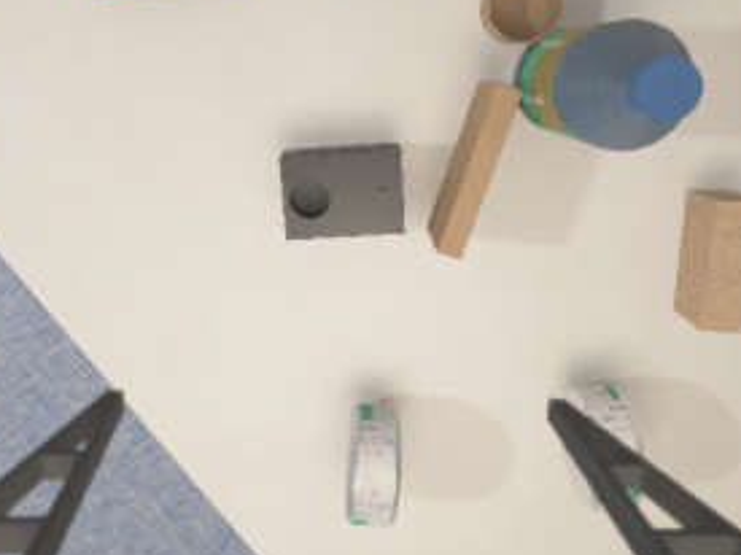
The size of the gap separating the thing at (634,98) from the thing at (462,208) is 0.008 m.
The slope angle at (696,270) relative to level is 89 degrees.
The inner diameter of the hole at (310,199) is 0.027 m.
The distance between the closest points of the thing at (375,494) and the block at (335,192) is 0.128 m.
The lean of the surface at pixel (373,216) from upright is 90 degrees.
